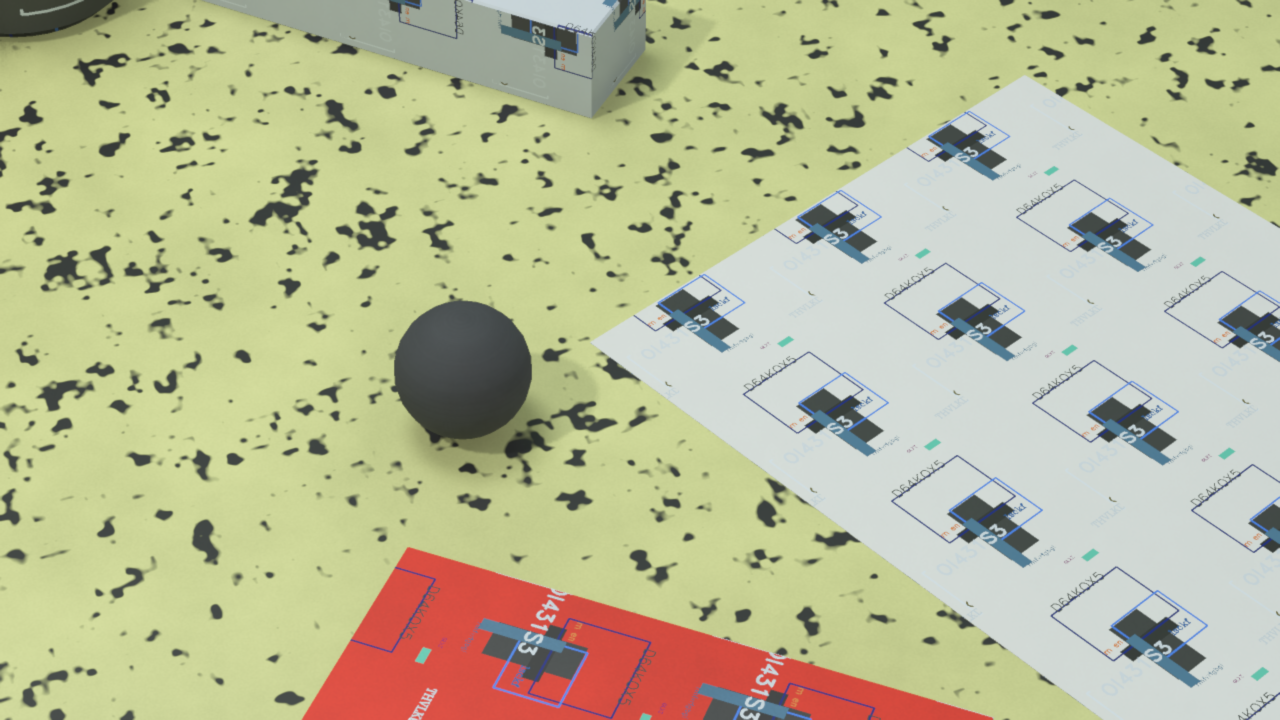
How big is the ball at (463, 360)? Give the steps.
True size: about 4.2 cm
Opposite edges: (463, 301), (463, 438)
Size in the image = 438 - 301 = 137 px
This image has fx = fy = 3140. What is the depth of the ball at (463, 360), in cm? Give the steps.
Distance from the camera = focal length * true size / size in the image = 3140 * 4.2 / 137 = 96.3 cm
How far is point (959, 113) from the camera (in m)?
1.102
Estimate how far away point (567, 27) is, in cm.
107.5
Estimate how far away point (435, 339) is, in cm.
95.2
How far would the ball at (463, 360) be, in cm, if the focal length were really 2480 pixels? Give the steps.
Distance from the camera = focal length * true size / size in the image = 2480 * 4.2 / 137 = 76.0 cm
